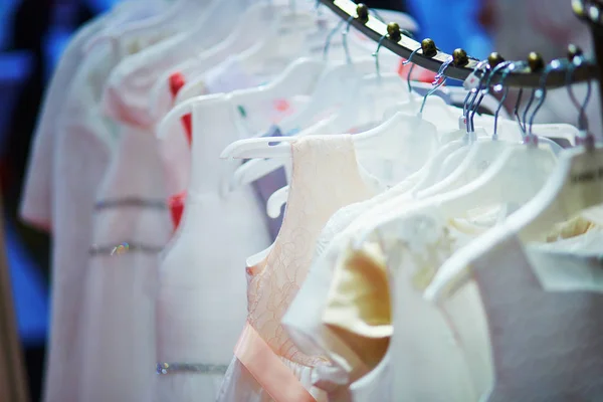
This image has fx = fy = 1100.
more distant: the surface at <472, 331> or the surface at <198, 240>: The surface at <198, 240>
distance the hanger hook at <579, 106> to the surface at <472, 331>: 19 centimeters
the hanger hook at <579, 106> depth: 82 centimeters
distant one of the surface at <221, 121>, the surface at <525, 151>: The surface at <221, 121>
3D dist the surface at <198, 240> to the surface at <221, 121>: 12 centimeters
